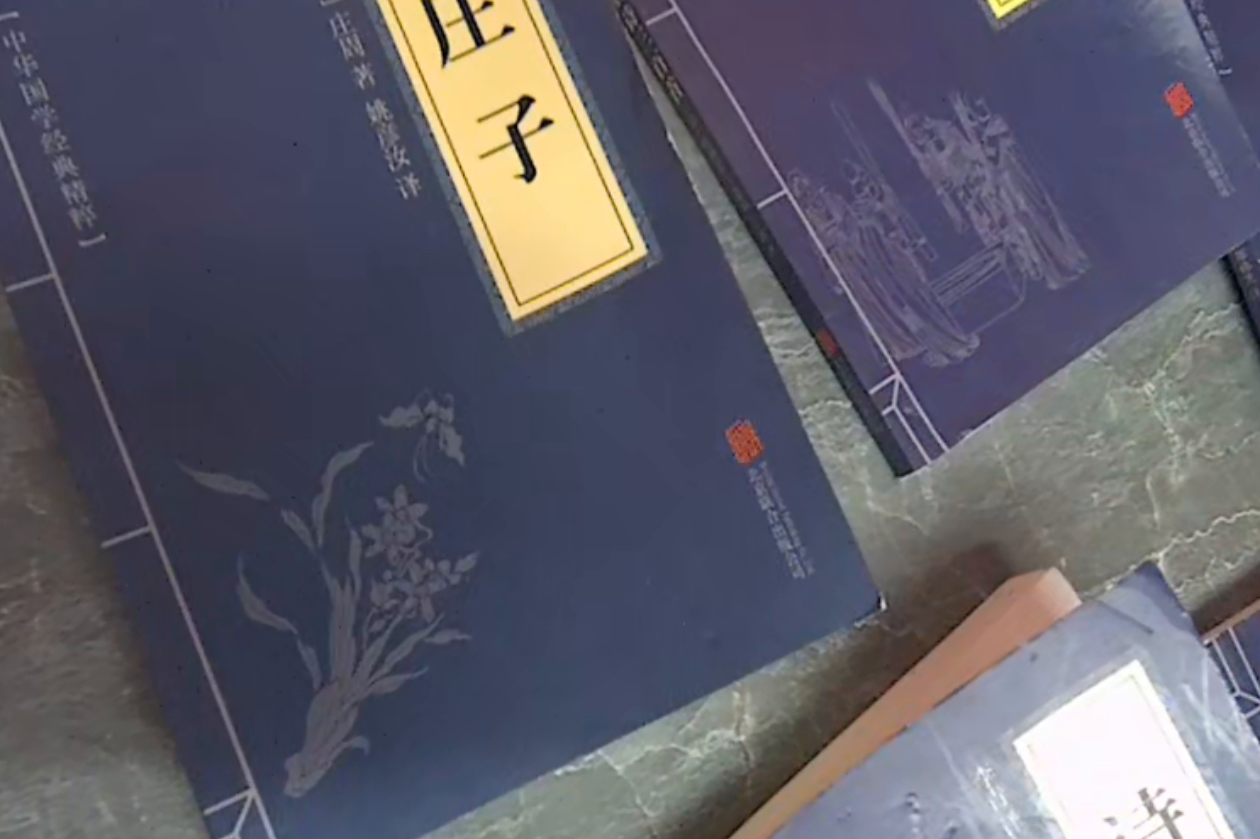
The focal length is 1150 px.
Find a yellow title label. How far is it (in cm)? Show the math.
Position in the image: (473, 39)
Edges: (423, 113), (565, 53)
Span in pixels = sqrt((565 - 423)^2 + (113 - 53)^2) = 154 px
Actual span: about 3.2 cm
Depth = focal length * actual span / span in pixels = 1150 * 3.2 / 154 = 23.9 cm
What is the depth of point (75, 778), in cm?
20.9
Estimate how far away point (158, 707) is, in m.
0.215
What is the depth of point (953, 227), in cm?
28.8
